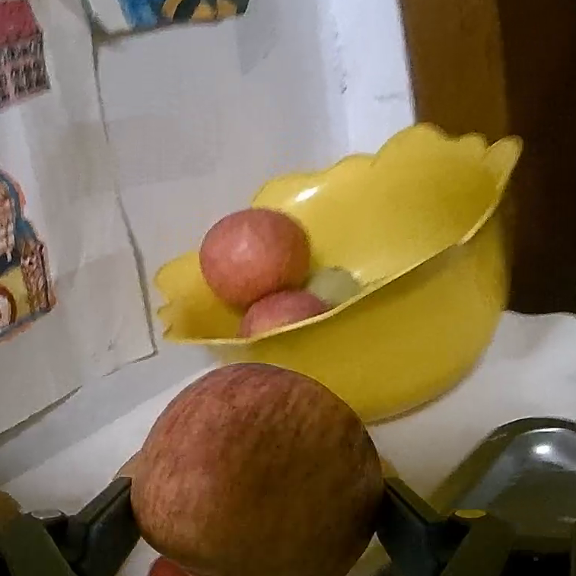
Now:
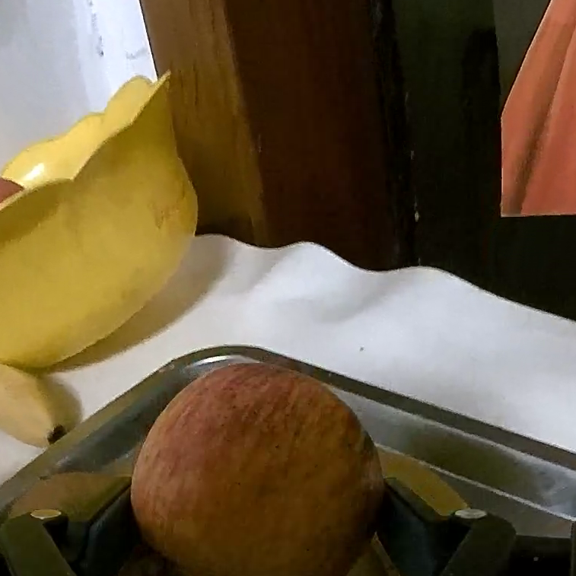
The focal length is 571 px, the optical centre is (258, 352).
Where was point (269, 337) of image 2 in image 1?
[569, 408]
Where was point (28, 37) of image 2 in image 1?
[282, 60]
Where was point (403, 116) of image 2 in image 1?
out of view
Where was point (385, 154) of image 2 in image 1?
out of view
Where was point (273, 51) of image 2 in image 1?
[529, 116]
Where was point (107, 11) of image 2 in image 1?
[359, 46]
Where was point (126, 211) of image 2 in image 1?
[483, 277]
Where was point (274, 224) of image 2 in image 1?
[516, 287]
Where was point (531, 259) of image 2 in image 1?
out of view
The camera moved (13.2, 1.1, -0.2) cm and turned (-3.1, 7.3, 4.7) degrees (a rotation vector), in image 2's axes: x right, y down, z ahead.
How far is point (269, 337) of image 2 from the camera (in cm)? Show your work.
In image 1: (569, 408)
Lens distortion: too large to triangulate
Depth ~ 31.2 cm
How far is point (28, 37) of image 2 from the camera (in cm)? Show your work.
In image 1: (282, 60)
Lens distortion: too large to triangulate
Depth ~ 37.3 cm
